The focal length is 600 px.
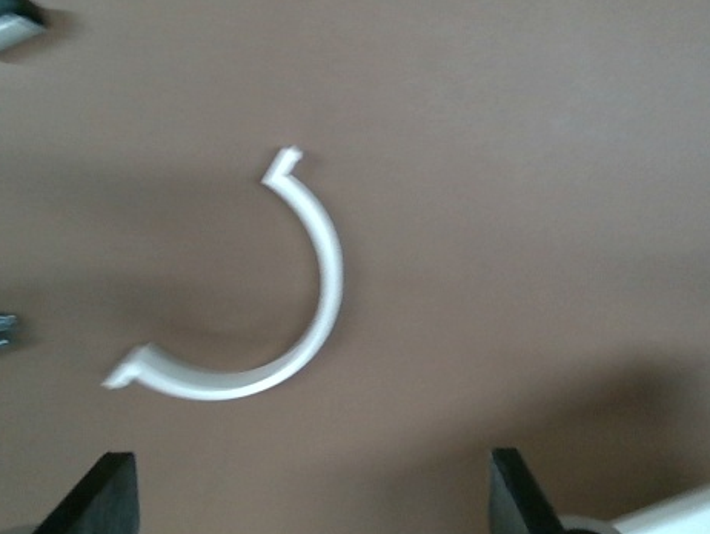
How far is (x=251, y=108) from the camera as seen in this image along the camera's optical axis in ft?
1.223

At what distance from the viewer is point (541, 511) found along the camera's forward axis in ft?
0.391

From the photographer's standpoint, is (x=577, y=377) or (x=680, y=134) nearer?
(x=680, y=134)

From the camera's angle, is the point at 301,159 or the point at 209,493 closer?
the point at 301,159

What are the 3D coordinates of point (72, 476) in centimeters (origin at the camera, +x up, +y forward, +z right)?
(-14.8, 42.8, -20.1)

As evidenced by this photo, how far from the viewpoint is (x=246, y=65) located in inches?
14.43

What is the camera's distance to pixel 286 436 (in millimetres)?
427

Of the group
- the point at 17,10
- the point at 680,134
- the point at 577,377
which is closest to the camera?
the point at 17,10

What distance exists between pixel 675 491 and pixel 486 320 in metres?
0.200

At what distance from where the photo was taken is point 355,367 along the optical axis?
416 millimetres

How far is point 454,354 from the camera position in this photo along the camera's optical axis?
0.417 m

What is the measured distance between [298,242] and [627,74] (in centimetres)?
23.9

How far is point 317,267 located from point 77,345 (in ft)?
0.564

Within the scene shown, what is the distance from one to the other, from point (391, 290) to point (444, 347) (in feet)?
0.183

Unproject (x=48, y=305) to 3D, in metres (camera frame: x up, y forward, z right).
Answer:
(-0.026, 0.398, -0.205)

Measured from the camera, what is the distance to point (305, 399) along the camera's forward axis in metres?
0.420

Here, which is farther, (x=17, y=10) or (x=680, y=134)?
(x=680, y=134)

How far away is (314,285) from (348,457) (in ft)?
0.425

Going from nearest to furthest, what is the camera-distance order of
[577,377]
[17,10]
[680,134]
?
1. [17,10]
2. [680,134]
3. [577,377]

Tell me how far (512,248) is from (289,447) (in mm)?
209

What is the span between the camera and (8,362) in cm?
40.6

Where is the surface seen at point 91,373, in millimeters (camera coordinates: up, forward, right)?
(-72, 410, -181)

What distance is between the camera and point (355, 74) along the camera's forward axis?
0.370 meters
